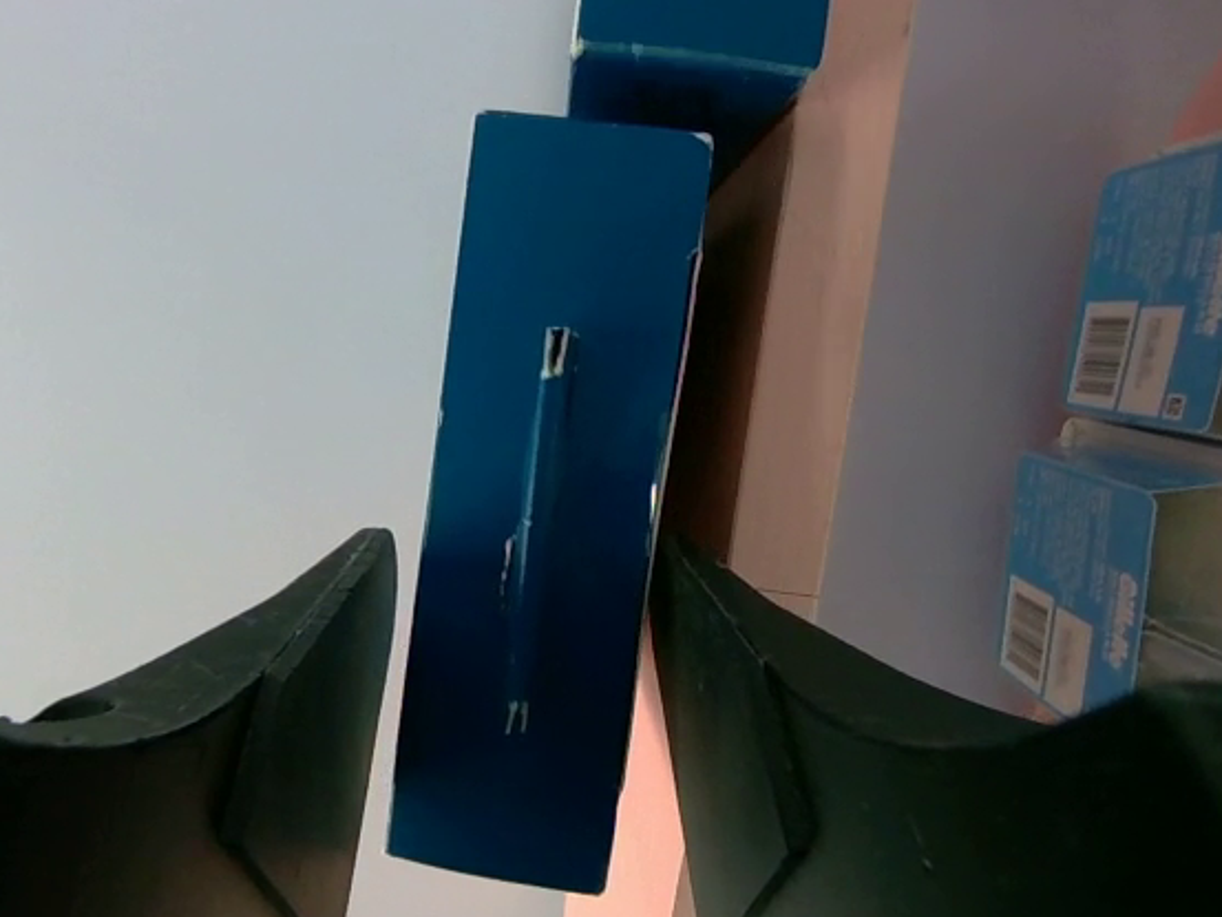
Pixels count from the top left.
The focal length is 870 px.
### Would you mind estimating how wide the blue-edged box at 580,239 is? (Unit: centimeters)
3.0 centimeters.

